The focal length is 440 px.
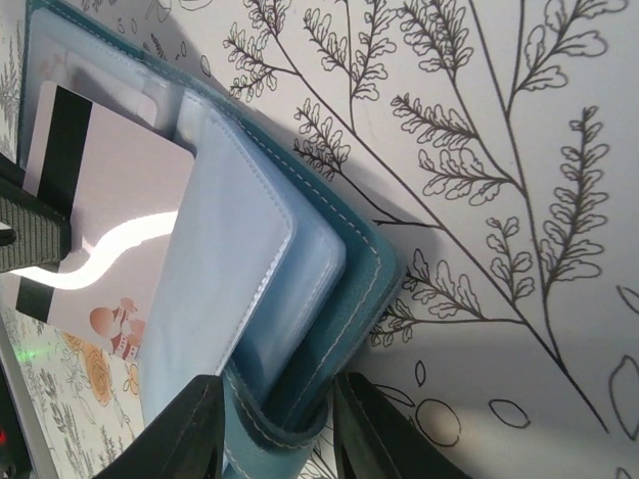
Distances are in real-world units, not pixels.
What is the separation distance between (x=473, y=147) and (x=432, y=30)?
22 millimetres

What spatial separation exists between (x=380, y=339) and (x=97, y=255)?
9.9cm

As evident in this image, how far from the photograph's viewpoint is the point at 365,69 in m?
0.088

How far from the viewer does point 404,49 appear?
0.270 feet

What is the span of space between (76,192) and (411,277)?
0.357ft

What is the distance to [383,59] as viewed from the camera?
0.085 m

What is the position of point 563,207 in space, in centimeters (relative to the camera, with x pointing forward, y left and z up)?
(6.8, -3.6, 0.5)

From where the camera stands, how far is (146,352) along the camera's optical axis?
0.434 ft

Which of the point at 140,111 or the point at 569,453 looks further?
the point at 140,111

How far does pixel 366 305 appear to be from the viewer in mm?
83

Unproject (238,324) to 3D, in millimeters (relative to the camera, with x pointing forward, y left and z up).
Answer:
(92, 17, -18)

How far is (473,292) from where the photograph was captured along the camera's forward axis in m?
0.078

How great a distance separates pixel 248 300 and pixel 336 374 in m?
0.023

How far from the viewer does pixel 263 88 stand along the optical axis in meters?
0.107

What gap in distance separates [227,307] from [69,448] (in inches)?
8.53

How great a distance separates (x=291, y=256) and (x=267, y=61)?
0.168ft

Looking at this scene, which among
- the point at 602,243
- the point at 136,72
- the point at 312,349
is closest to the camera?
the point at 602,243

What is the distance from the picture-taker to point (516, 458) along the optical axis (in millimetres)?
76

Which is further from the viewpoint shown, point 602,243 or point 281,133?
point 281,133

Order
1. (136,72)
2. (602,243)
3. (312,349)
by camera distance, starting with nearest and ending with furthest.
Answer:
1. (602,243)
2. (312,349)
3. (136,72)

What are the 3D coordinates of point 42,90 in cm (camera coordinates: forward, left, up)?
(12.0, 8.1, 4.4)

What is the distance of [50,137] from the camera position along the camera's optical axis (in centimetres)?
12.6

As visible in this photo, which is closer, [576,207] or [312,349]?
[576,207]
